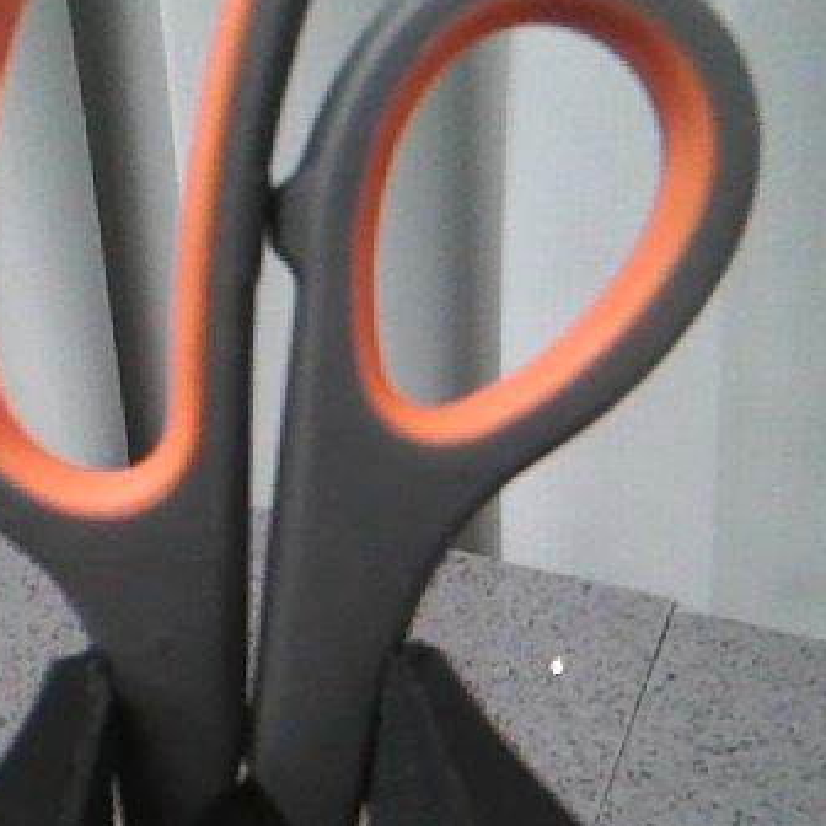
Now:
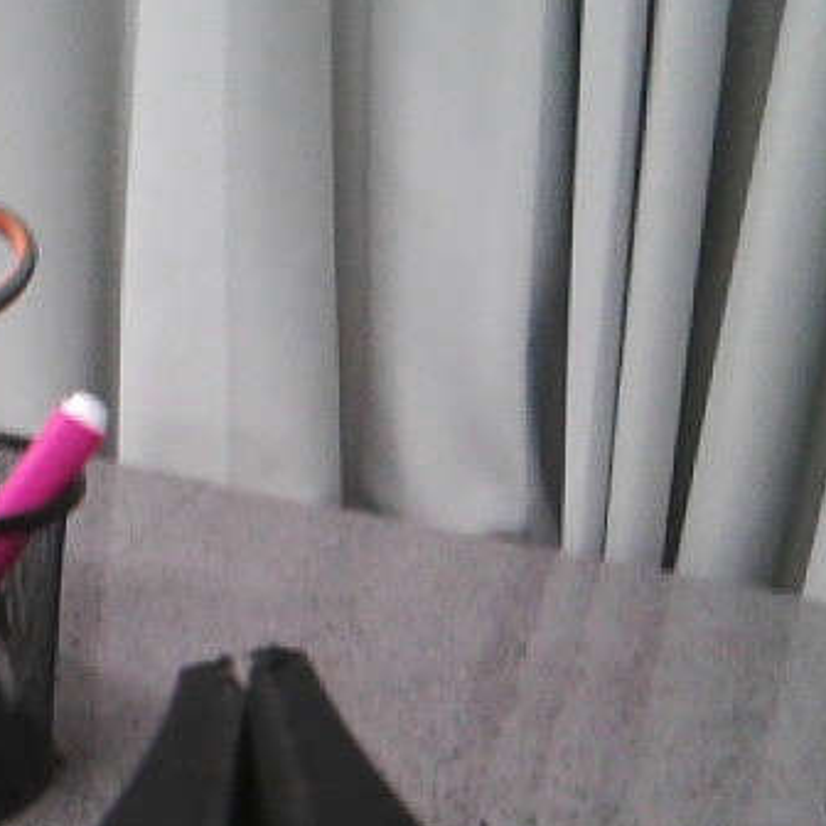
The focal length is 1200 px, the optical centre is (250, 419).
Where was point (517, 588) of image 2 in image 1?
out of view
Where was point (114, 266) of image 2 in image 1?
[473, 244]
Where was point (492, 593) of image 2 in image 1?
out of view
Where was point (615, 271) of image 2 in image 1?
out of view
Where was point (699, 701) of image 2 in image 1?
out of view
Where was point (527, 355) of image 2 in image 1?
out of view
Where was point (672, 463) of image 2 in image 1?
out of view
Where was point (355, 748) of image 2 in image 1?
on the gripper
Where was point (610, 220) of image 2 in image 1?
out of view
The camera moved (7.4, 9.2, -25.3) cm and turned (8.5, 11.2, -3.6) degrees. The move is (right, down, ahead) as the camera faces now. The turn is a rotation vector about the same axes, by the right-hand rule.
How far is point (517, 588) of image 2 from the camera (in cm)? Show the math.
Match in image 1: out of view, so can't triangulate
Depth by eye ≈ 54.9 cm
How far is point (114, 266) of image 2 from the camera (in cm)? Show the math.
Match in image 1: (473, 244)
Lens distortion: small
With the camera's turn undone = (473, 244) rotated by (-8.5, -11.2, 3.6) degrees = (239, 432)
Shift in y = 432 - 266 = 166 px
Pixels from centre = 432 - 419 = 13 px
Depth = (focal length × move down - pixels from centre × move ahead) / shift = (1200 × 9.2 - 13 × (-25.3)) / 166 = (11040 - (-328.9)) / 166 = 11368.9 / 166 = 68.5 cm
